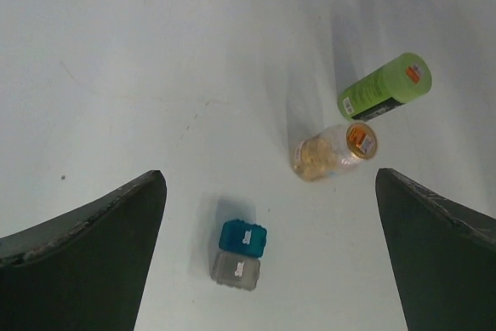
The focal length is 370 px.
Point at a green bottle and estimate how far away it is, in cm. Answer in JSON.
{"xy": [399, 82], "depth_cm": 37.9}
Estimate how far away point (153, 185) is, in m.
0.14
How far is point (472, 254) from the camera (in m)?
0.08
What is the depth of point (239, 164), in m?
0.38
